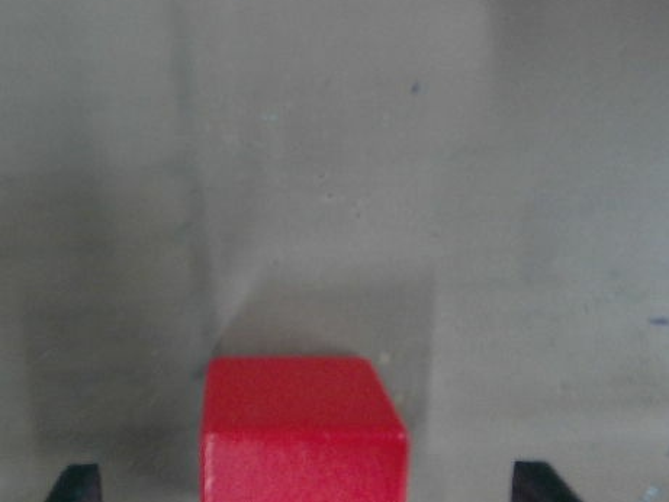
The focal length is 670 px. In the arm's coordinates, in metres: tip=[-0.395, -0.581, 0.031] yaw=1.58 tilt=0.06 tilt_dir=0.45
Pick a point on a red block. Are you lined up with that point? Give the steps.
Red block: pixel (305, 444)
Spot straight below the gripper: (311, 477)
Offset right in the image ≈ -0.001 m
Offset up in the image ≈ 0.010 m
Image right, in the arm's axes = (cos(yaw), sin(yaw)) = (cos(1.58), sin(1.58)) = (-0.009, 1.000)
Image up, in the arm's axes = (-sin(yaw), cos(yaw)) = (-1.000, -0.009)
Move = offset right × image right + offset up × image up = -0.001 × (-0.009, 1.000) + 0.010 × (-1.000, -0.009) = (-0.010, -0.001) m
Target = tip + move = (-0.395, -0.581) + (-0.010, -0.001) = (-0.405, -0.582) m
Length of the move = √((-0.010)² + (-0.001)²) = 0.010 m
Lined up (within 0.02 m)? 0.010 < 0.02, so yes
